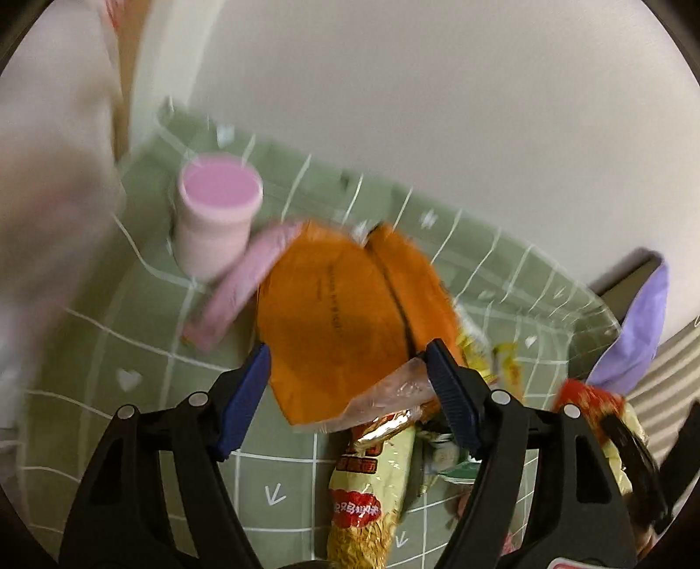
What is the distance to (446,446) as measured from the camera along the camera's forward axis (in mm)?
144

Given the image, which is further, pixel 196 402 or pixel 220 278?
pixel 220 278

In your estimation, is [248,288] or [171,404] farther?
[248,288]

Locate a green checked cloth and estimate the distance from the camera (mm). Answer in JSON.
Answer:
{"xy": [143, 395], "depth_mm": 103}

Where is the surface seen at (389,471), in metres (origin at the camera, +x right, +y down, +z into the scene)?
(0.024, 0.107, 0.122)

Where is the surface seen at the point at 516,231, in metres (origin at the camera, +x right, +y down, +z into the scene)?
(0.189, -0.054, 0.250)

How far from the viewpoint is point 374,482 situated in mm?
116

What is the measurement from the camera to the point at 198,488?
39mm

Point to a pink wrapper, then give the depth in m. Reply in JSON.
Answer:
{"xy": [246, 285], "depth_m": 0.149}

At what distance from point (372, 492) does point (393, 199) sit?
216mm

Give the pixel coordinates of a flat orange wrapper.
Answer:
[341, 315]

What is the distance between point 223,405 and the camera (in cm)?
6.9

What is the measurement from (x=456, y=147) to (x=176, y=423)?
246mm

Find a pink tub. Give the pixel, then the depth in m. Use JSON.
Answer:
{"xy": [218, 219], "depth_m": 0.129}

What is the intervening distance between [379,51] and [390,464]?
0.261 metres

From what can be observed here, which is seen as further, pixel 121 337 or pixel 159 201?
pixel 159 201

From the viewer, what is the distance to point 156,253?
140mm

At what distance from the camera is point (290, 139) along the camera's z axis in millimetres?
193

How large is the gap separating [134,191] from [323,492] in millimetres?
201

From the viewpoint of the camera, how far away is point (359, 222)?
22.5 centimetres

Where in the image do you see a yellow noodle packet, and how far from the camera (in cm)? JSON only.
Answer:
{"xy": [372, 495], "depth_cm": 11.1}

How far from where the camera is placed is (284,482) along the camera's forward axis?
0.117 meters
